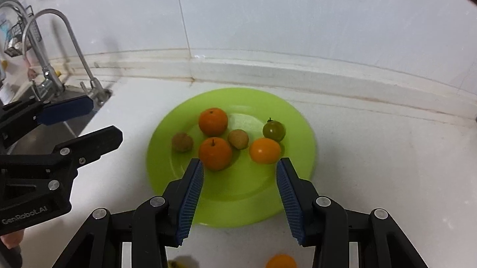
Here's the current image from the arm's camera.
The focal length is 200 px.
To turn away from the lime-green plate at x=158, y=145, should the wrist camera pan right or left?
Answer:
Right
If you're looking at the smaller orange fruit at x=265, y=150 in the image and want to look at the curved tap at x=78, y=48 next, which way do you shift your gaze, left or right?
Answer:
Left
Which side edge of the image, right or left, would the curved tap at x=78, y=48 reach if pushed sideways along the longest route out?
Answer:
Right
